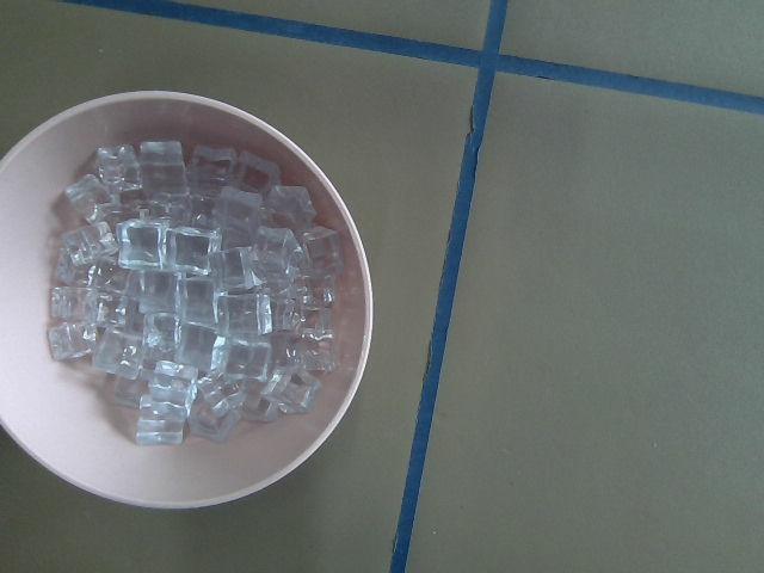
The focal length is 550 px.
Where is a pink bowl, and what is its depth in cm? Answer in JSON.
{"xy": [56, 411], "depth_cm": 30.0}
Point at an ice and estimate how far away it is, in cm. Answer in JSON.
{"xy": [73, 339], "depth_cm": 31.5}
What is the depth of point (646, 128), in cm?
34.2
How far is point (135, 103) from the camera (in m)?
0.256
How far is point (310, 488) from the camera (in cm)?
37.3
